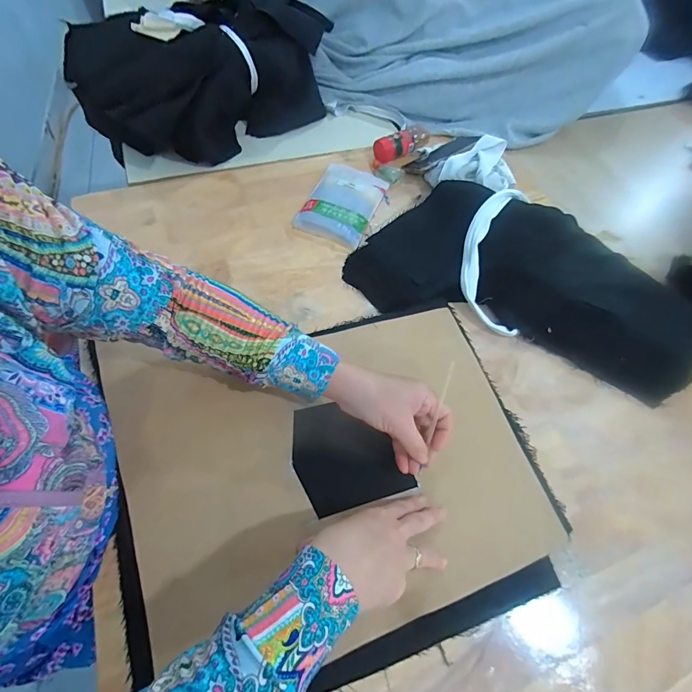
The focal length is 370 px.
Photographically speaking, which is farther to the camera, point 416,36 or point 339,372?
point 416,36

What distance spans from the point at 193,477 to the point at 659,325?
60.9 cm

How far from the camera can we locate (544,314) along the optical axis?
50.5cm

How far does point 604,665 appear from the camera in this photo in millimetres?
354

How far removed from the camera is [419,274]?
537mm

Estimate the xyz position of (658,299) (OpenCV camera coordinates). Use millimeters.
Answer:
(430, -64, 506)

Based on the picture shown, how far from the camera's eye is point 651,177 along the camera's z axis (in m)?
0.723

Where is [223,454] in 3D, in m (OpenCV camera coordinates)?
(-0.130, 0.115, 0.390)

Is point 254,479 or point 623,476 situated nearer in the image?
point 254,479

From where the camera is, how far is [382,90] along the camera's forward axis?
763 millimetres

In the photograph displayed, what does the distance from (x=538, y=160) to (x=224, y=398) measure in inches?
29.75

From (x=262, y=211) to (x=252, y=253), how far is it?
3.62 inches

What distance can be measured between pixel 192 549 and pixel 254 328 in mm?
216

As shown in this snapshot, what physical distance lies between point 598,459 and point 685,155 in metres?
0.766

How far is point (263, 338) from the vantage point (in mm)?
362

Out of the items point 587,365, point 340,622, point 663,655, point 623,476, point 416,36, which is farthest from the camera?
point 416,36

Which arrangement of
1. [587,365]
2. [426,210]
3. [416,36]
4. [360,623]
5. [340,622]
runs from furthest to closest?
[416,36]
[426,210]
[587,365]
[360,623]
[340,622]

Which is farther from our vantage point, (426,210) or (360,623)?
(426,210)

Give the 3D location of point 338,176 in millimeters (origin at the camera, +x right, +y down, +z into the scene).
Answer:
(-14, -296, 644)

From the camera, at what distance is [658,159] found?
29.74 inches

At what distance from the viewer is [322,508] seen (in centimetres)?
37.8

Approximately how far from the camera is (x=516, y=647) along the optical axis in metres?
0.351

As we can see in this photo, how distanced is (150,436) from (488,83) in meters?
0.864
